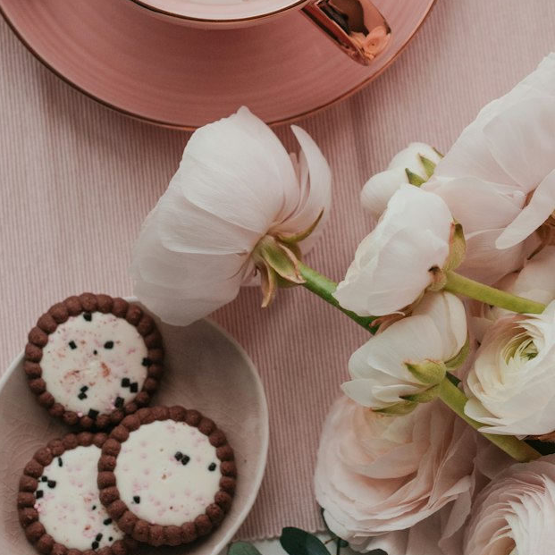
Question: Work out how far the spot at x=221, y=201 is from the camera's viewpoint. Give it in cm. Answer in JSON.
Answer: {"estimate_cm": 41.8}

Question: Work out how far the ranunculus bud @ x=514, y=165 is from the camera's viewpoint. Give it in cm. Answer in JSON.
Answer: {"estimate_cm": 38.1}

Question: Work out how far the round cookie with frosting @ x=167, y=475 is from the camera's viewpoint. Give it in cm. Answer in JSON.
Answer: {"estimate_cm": 47.0}

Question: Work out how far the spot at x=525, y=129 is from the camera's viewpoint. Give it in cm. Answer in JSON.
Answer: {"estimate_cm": 37.7}

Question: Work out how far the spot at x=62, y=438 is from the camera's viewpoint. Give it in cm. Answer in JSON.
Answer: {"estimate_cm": 47.6}

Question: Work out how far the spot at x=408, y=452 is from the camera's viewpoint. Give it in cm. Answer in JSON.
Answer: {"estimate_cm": 42.8}

